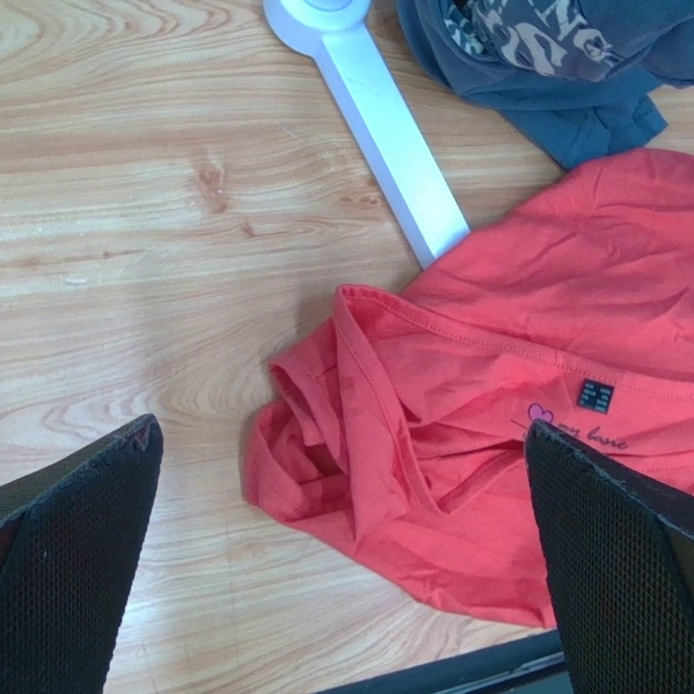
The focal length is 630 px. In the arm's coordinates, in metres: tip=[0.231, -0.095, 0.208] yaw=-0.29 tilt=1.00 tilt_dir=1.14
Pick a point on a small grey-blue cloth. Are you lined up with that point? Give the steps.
Small grey-blue cloth: at (556, 61)
Spot straight below the gripper: (265, 426)
Gap right in the image: about 0.098 m
Gap up in the image: about 0.144 m
Image right, in the arm's axes = (cos(yaw), sin(yaw)) = (cos(-0.29), sin(-0.29)) = (0.958, -0.286)
Image up, in the arm's axes = (-sin(yaw), cos(yaw)) = (0.286, 0.958)
Move = gap right * image right + gap up * image up = 0.098 * (0.958, -0.286) + 0.144 * (0.286, 0.958) = (0.135, 0.110) m
Goal = tip + move = (0.231, -0.095) + (0.135, 0.110) = (0.366, 0.015) m
Distance to move = sqrt(0.135^2 + 0.110^2) = 0.174 m
Lined up (within 0.02 m)? 0.174 >= 0.02, so no
